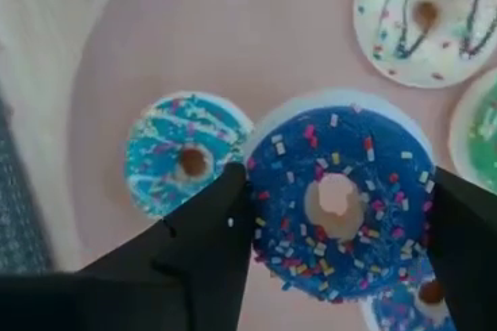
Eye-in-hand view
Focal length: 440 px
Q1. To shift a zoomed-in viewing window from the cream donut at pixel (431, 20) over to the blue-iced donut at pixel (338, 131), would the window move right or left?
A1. left

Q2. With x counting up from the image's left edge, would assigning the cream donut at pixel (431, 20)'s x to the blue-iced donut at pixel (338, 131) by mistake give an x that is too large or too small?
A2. too large

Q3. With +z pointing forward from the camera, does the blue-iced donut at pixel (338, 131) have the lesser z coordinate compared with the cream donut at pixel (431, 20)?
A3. yes

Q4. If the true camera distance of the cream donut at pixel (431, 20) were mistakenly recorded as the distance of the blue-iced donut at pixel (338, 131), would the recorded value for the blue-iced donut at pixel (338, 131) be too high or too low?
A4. too high

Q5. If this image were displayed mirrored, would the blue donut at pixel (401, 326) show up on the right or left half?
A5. left

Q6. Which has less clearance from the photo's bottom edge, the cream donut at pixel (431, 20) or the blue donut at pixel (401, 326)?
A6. the blue donut

